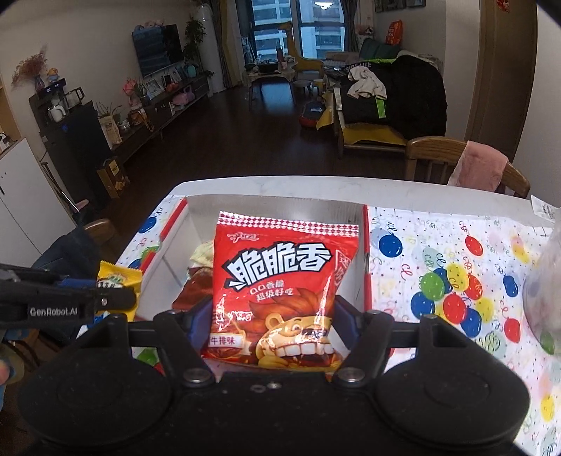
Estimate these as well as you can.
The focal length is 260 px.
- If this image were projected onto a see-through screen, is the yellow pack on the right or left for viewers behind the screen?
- Right.
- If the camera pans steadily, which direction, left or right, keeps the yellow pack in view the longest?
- Left.
